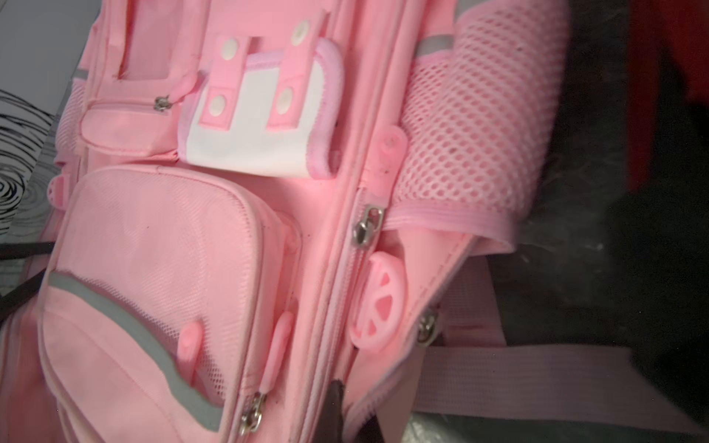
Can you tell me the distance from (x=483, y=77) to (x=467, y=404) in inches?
5.10

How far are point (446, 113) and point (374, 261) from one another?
2.00 inches

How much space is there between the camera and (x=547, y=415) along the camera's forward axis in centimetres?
10.6

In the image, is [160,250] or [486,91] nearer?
[486,91]

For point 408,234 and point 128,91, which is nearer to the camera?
point 408,234

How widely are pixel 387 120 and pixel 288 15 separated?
7.3 centimetres

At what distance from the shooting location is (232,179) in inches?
5.05

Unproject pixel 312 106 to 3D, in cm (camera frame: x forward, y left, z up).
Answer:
(10.0, 1.5, 4.4)

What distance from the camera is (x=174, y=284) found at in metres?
0.125

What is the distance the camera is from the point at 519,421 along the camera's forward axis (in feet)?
0.359

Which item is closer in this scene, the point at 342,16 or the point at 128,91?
the point at 342,16

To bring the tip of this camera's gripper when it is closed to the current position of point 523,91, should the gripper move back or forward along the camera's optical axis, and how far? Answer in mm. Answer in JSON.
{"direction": "back", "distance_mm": 22}

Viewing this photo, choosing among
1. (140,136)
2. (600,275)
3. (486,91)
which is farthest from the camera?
(140,136)

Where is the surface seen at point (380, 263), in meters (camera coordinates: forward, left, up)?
(0.086, -0.011, -0.013)

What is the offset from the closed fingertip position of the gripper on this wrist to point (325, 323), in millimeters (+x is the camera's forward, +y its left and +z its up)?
(-2, 9, 16)

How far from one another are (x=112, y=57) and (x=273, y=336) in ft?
0.764

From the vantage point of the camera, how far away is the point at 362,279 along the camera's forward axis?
9.1 cm

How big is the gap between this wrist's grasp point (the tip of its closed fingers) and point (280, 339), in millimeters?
31

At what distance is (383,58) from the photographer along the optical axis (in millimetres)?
91

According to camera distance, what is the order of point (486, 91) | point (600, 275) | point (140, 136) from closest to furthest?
point (486, 91) → point (600, 275) → point (140, 136)

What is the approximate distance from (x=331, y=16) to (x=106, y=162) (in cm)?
19.6

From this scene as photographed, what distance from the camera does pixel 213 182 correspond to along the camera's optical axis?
0.112 meters

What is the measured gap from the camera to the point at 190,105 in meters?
0.146

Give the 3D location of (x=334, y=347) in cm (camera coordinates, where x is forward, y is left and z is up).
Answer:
(9.2, 0.6, -4.2)

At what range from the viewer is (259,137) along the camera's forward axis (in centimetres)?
11.3

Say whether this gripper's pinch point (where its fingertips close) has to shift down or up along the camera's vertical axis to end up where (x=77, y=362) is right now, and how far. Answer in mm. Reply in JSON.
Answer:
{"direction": "down", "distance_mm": 26}

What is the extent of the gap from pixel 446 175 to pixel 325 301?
0.058 meters
